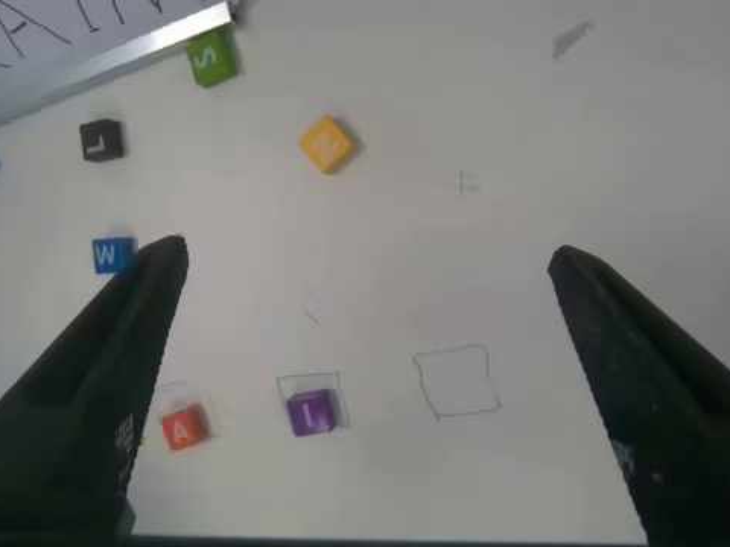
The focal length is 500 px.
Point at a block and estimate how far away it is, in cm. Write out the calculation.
Position in the image: (324, 143)
Opposite edges: (310, 129), (343, 162)
Apparent span = sqrt((343 - 310)^2 + (162 - 129)^2) = 47 px
True span ≈ 3.3 cm
Distance from the camera = focal length * true span / apparent span = 500 * 3.3 / 47 = 35.1 cm
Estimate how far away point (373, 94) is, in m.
0.34
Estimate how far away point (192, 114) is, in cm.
39.0
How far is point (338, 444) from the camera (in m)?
0.38
